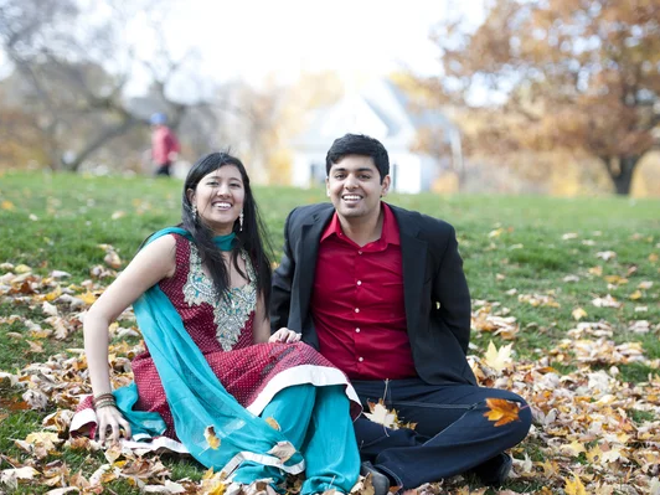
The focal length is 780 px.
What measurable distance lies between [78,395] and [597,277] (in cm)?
558

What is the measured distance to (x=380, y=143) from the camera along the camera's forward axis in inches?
165

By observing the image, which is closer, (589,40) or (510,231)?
(510,231)

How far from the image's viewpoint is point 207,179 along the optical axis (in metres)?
4.09

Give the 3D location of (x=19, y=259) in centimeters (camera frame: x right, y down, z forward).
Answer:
(-270, 11, 687)

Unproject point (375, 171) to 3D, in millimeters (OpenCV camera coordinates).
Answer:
(240, -400, 4145)

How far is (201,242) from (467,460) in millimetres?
1717

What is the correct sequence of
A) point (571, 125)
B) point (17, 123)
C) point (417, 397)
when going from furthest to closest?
point (17, 123) > point (571, 125) > point (417, 397)

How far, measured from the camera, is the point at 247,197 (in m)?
4.25

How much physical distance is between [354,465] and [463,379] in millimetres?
981

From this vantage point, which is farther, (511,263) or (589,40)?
(589,40)

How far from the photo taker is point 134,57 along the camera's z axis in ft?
123

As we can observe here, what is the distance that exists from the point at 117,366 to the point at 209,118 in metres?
35.2

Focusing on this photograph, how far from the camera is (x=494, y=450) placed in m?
3.86

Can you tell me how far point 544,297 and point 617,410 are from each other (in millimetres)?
2253

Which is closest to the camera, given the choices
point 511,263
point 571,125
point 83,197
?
point 511,263

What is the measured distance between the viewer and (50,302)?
603 cm

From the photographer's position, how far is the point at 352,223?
169 inches

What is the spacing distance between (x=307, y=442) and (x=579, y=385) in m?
2.80

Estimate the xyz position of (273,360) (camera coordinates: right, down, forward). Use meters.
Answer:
(-0.27, 0.54, 3.76)

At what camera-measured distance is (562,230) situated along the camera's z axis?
32.6ft

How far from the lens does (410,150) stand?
3353cm

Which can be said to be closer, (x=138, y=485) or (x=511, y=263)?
(x=138, y=485)
